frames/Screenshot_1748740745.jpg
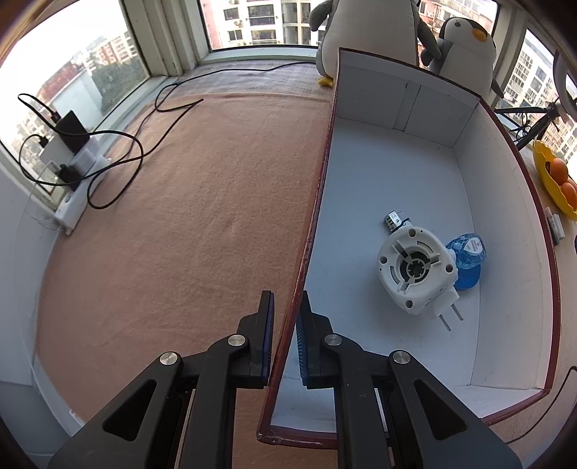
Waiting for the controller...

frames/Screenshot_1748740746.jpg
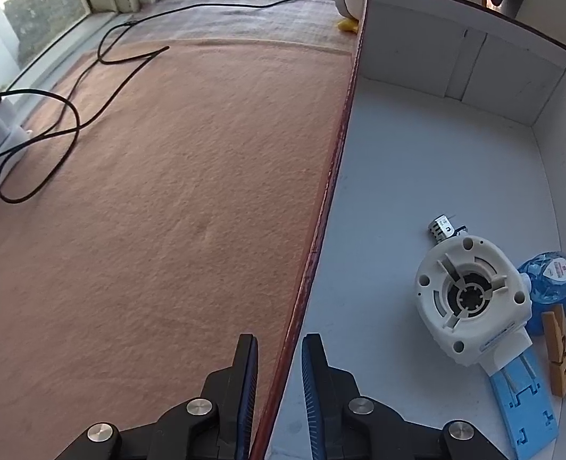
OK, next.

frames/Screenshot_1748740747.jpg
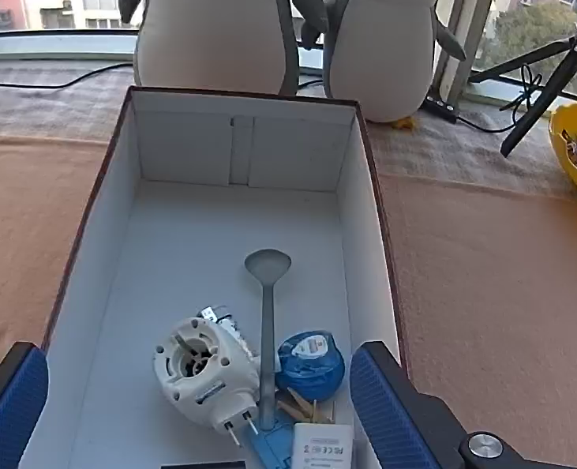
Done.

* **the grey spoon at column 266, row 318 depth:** 34.9 centimetres.
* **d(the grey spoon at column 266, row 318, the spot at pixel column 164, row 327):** 7.4 centimetres.
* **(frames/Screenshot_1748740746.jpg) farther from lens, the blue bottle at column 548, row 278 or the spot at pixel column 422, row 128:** The spot at pixel column 422, row 128.
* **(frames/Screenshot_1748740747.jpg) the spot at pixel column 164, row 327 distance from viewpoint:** 33.9 centimetres.
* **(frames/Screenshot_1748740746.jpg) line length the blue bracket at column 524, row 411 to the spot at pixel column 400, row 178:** 17.3 centimetres.
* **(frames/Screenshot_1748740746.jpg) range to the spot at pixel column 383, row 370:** 15.6 centimetres.
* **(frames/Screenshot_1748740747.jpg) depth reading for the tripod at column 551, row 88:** 50.3 centimetres.
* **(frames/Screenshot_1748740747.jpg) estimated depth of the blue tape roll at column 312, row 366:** 30.8 centimetres.
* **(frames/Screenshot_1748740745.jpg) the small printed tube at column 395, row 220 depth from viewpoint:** 18.0 centimetres.
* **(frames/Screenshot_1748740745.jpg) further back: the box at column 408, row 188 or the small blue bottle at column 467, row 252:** The box.
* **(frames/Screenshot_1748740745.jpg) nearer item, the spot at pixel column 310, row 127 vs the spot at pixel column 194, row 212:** The spot at pixel column 194, row 212.
